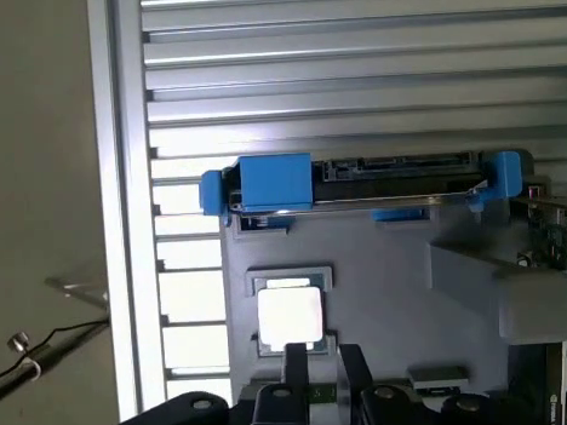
What distance is there between the cpu near x=292, y=308 and the point at x=373, y=292, in m? Answer in a sentence.

The segment joining the cpu near x=292, y=308 and the point at x=373, y=292 has a length of 0.057 metres.

What distance is there between the point at x=248, y=326 and the point at x=6, y=247, in m? Answer in a sentence.

The segment joining the point at x=248, y=326 and the point at x=6, y=247 has a length of 1.074 metres.

What distance is there between the point at x=479, y=59 and the point at x=276, y=247, in m? Answer in a sentence.

The segment joining the point at x=479, y=59 and the point at x=276, y=247 has a length of 0.186 metres.

What distance is there between the point at x=121, y=85 and the point at x=238, y=27, in m? Answer in a sentence.

The segment joining the point at x=121, y=85 and the point at x=238, y=27 has a length of 0.090 metres.

What's the camera's distance to the point at x=479, y=59, in m? Answer in a sentence.

The photo places the point at x=479, y=59 at a depth of 0.324 metres.

